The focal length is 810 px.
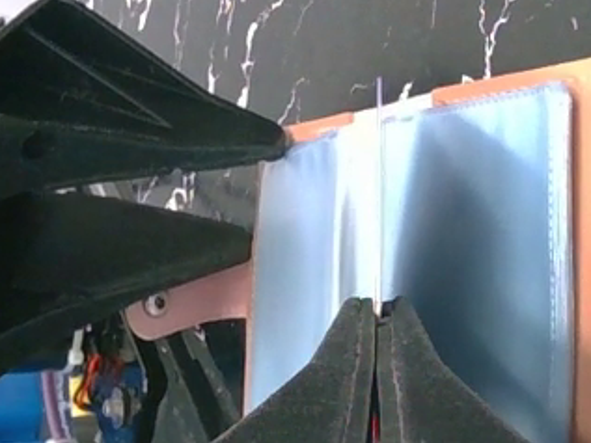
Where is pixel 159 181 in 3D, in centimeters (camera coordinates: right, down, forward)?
(-6.0, -1.8, 37.4)

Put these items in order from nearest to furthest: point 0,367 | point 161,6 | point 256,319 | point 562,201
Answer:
point 562,201
point 0,367
point 256,319
point 161,6

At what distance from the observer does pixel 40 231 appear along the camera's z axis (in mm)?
250

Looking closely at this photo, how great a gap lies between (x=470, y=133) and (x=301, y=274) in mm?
81

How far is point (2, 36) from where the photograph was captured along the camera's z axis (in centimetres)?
20.8

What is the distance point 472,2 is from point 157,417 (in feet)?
0.856

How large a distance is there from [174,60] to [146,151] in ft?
0.527

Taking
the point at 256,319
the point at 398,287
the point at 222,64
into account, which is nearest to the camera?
the point at 398,287

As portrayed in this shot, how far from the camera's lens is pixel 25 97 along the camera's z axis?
207 mm

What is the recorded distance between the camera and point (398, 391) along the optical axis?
98mm

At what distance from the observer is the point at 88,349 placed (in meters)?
0.430

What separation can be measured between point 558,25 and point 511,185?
1.39 inches

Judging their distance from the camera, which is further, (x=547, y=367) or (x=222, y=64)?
(x=222, y=64)

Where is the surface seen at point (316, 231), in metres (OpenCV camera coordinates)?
(0.006, 0.003, 0.225)

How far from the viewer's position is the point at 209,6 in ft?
1.091

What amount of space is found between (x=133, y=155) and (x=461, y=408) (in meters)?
0.143

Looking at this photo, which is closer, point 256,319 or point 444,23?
point 444,23

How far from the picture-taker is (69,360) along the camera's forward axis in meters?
0.433

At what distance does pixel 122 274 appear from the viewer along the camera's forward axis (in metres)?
0.242

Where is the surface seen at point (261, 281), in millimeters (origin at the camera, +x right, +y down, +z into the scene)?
(-10, 19, 253)

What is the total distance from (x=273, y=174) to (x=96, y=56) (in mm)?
63

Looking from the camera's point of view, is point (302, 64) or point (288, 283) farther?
point (302, 64)

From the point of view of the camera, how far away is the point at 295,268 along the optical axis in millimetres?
235
